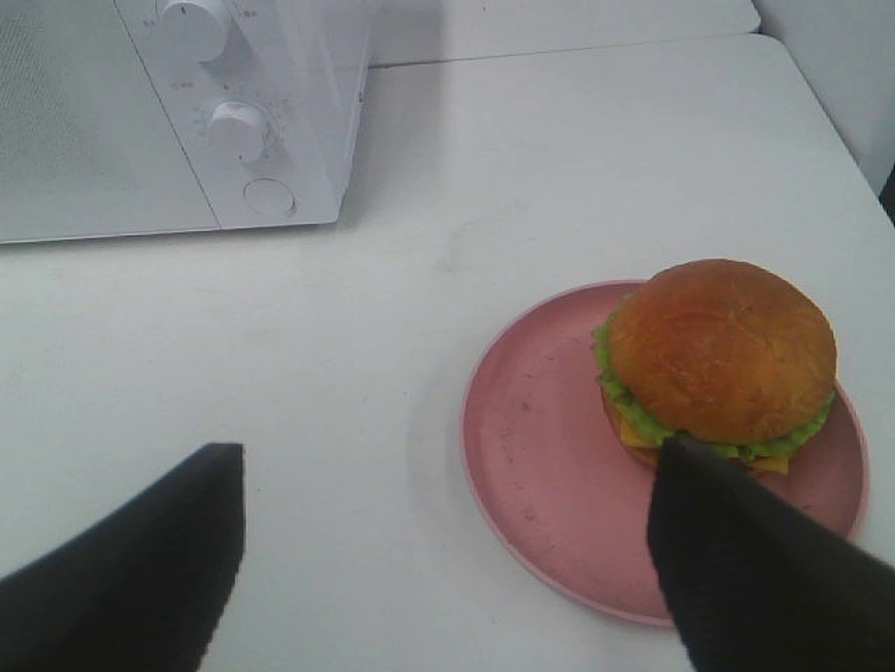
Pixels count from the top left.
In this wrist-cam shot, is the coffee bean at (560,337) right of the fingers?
no coffee bean in view

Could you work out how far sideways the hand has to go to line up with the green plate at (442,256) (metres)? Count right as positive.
green plate not visible

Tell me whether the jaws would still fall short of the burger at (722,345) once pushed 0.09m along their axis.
yes

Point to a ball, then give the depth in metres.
no ball in this image

